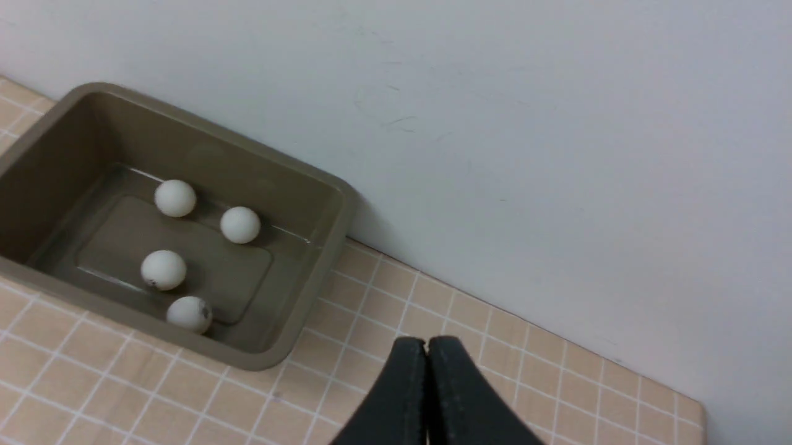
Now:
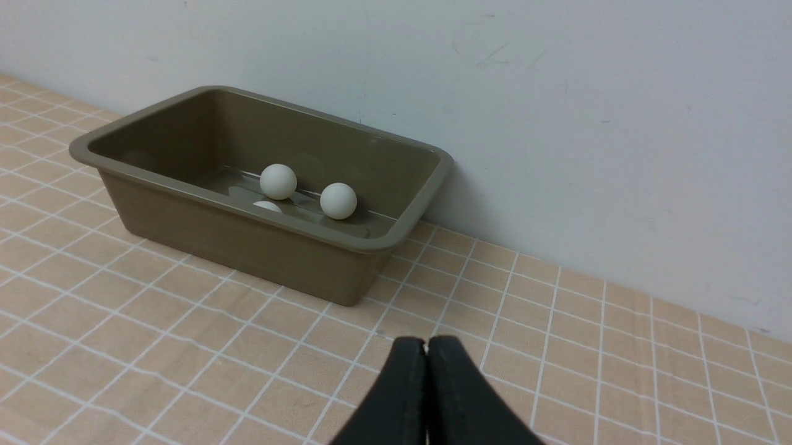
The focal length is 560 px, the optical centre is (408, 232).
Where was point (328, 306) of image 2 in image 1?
[228, 368]
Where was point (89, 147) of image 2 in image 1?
out of view
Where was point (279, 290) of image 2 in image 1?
[180, 351]
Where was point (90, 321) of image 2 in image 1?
[3, 406]
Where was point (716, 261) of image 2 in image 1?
[586, 312]
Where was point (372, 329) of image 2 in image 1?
[269, 391]
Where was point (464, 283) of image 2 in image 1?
[361, 321]
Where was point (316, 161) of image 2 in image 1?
[217, 173]
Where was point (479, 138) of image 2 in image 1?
[387, 184]
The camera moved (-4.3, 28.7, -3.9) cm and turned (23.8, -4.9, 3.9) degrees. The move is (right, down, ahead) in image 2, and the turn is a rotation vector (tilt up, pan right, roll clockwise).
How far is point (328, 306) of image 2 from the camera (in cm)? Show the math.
Match in image 1: (228, 368)
Lens distortion: small
Without the rotation = (228, 368) rotated by (-23.8, 4.9, -3.9) degrees = (267, 667)
Parallax in y = 667 − 306 = 361 px
Pixels from centre = 667 − 232 = 435 px
Depth = (focal length × move down − pixels from centre × move ahead) / parallax = (560 × 28.7 − 435 × (-3.9)) / 361 = (16072 − (-1696.5)) / 361 = 17768.5 / 361 = 49.2 cm
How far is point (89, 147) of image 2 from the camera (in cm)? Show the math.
Match in image 1: out of view, so can't triangulate
Estimated depth ≈ 49.0 cm
